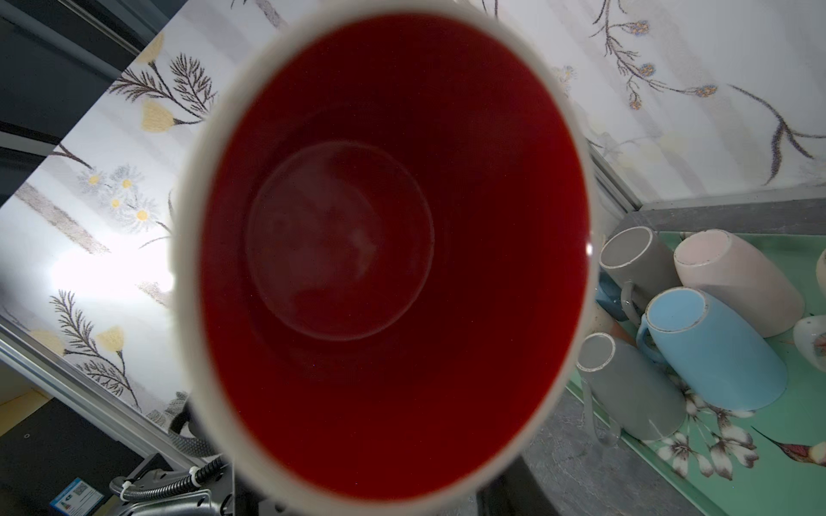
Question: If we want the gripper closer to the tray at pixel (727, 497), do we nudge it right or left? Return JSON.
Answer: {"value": "right"}

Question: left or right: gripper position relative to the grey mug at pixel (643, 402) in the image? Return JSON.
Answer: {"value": "left"}

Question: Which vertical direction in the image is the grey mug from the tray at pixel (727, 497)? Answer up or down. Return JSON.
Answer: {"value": "up"}

